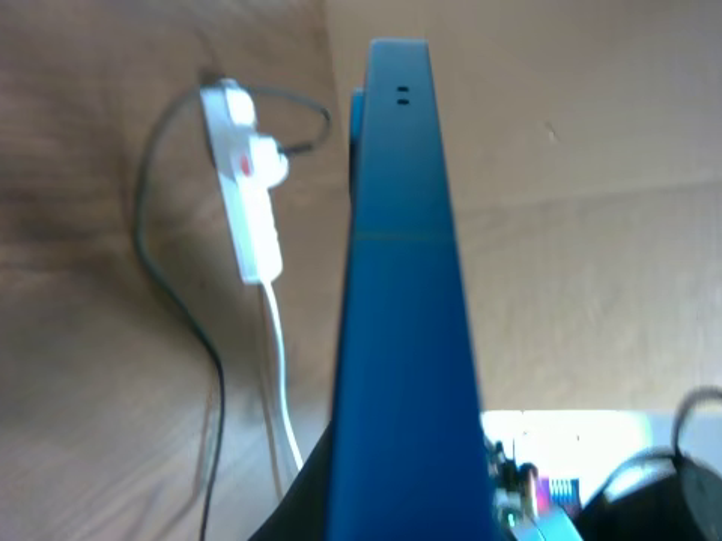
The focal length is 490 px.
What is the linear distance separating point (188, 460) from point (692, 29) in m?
0.860

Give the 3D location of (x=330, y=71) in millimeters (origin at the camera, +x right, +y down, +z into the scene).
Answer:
(-54, -354, 870)

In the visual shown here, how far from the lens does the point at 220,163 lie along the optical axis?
49.9 centimetres

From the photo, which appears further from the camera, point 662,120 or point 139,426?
point 662,120

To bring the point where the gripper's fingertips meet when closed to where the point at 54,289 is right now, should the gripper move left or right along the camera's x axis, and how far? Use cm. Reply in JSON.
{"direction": "left", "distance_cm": 20.1}

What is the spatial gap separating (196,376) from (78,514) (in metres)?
0.146

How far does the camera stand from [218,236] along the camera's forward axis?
50.3 centimetres

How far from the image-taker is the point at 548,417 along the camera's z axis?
0.892 m

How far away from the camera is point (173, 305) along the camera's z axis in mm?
430

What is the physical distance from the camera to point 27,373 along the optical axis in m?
0.300

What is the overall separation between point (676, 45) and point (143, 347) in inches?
31.90

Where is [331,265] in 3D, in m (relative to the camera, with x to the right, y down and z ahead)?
(-0.046, -0.009, 0.786)

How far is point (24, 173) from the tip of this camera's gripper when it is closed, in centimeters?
31.7

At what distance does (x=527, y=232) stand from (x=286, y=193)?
41.8 centimetres

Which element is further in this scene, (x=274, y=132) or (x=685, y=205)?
(x=685, y=205)

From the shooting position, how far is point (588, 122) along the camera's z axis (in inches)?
29.79

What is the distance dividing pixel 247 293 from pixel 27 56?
0.290 metres

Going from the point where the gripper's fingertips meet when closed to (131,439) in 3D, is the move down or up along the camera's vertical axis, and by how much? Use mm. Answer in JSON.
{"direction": "down", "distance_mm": 92}

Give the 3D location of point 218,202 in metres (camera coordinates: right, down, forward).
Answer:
(-0.145, -0.070, 0.507)

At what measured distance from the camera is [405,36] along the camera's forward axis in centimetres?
83.1

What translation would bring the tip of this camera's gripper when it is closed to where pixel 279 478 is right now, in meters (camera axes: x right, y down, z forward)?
(-0.099, 0.210, 0.480)

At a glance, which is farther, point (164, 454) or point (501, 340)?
point (501, 340)

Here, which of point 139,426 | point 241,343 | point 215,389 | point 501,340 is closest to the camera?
point 139,426

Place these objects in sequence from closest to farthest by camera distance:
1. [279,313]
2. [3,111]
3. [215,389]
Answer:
[3,111] < [215,389] < [279,313]

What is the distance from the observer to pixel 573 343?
0.842 metres

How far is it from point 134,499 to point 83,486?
0.051 m

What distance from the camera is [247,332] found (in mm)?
538
